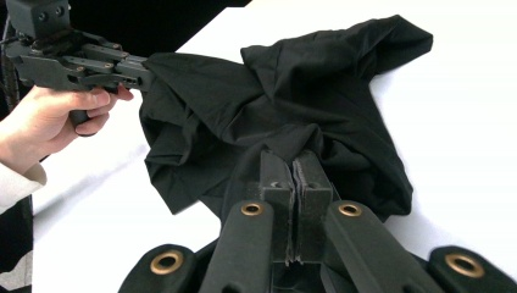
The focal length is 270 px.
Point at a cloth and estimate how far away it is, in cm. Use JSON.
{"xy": [285, 103], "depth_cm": 18.8}
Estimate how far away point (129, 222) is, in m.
0.279
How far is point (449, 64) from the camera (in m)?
0.220
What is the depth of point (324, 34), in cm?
23.6
